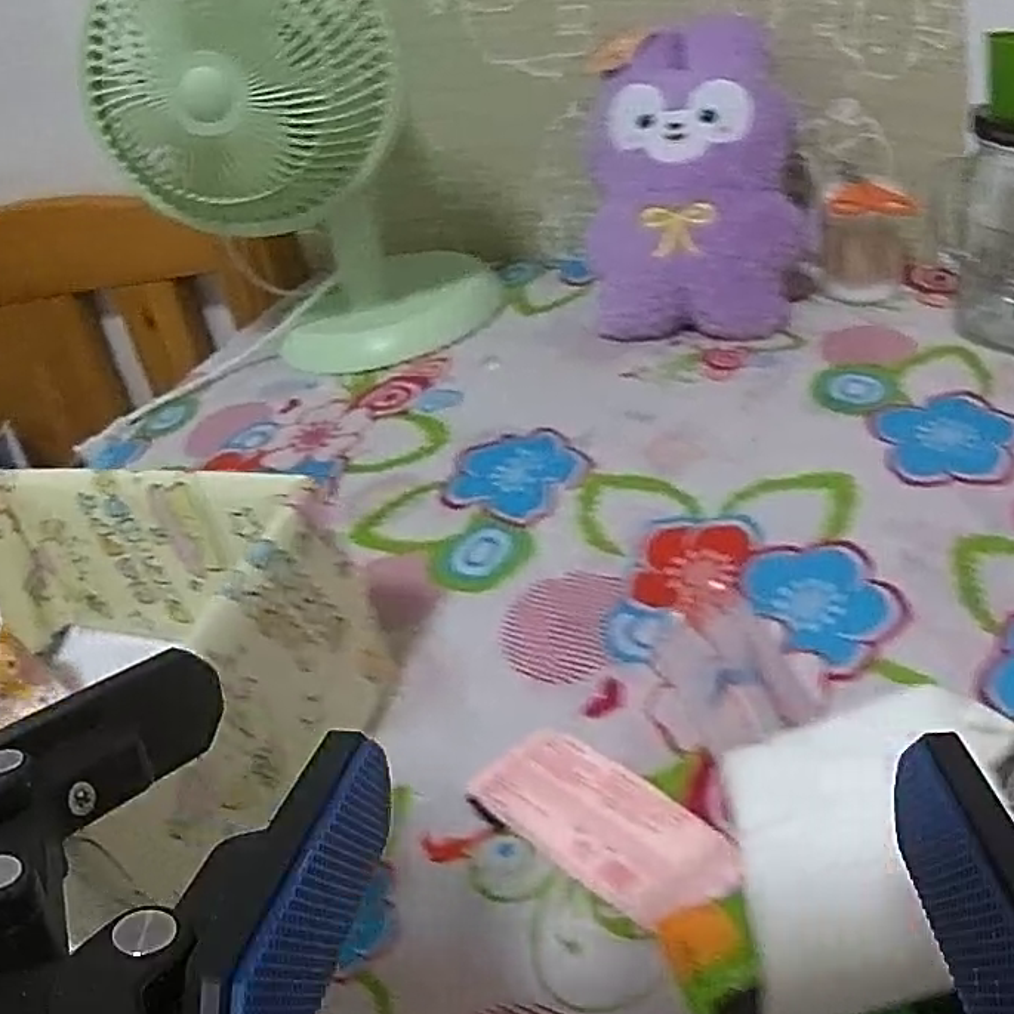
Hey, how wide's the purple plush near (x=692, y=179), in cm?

approx. 12.2cm

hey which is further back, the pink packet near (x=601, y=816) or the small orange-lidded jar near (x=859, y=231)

the small orange-lidded jar

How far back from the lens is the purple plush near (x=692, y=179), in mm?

approx. 521mm

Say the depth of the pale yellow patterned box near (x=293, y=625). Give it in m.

approx. 0.280m

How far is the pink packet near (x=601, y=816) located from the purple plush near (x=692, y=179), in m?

approx. 0.385m

